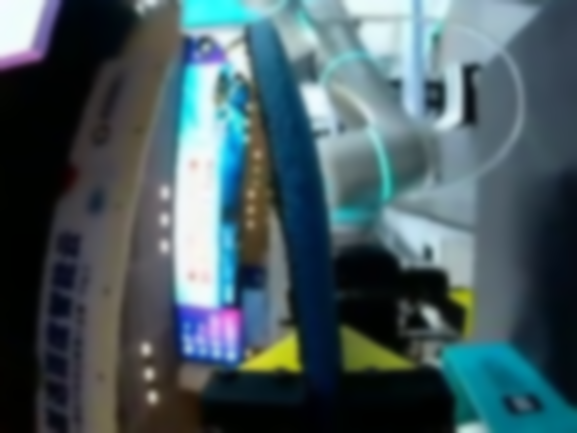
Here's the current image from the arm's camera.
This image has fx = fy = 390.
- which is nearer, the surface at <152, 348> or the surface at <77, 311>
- Comparing the surface at <152, 348> and the surface at <77, 311>, the smaller distance from the camera belongs to the surface at <77, 311>.
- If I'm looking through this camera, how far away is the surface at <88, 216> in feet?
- The surface at <88, 216> sits 15.7 feet from the camera.
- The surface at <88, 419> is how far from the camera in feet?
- Measured from the camera, the surface at <88, 419> is 14.4 feet away.
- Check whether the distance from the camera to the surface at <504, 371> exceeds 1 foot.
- Yes
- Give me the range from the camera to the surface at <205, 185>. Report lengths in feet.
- The camera is separated from the surface at <205, 185> by 20.4 feet.
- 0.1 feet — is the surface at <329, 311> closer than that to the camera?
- No
